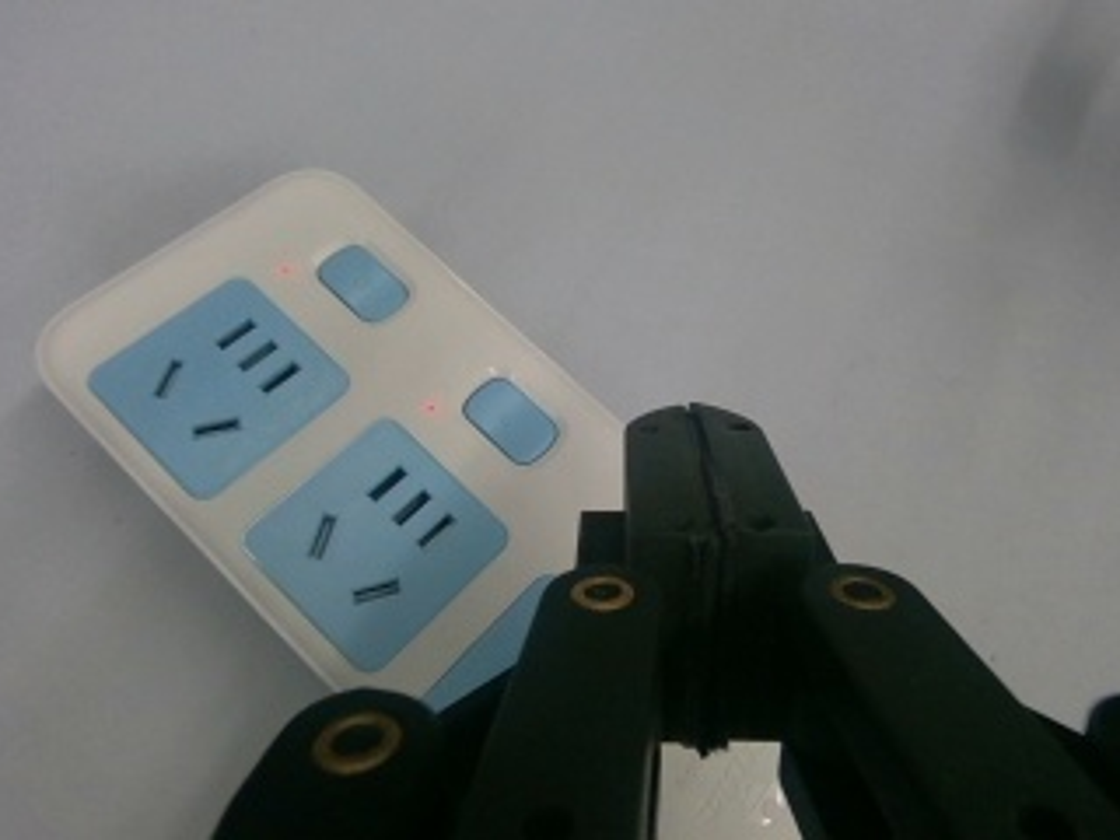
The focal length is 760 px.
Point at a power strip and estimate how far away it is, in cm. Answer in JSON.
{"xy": [372, 449], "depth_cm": 13.9}
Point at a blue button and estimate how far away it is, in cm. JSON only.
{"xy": [355, 274], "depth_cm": 15.3}
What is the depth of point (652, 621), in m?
0.067
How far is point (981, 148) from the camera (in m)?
0.244
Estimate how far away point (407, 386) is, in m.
0.146
